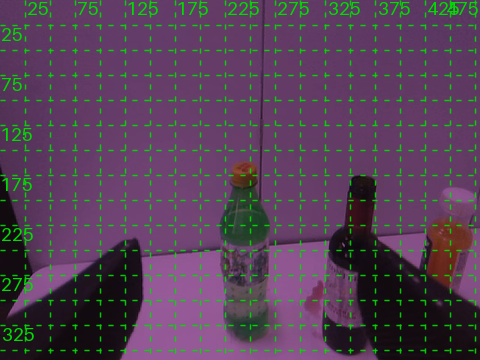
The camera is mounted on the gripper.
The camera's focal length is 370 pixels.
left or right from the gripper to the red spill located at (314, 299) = Right.
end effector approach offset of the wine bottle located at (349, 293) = 23.4cm.
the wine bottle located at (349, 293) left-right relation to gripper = Right.
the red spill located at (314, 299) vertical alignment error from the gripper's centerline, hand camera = Down 28.2cm.
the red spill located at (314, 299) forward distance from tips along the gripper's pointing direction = 32.4cm.
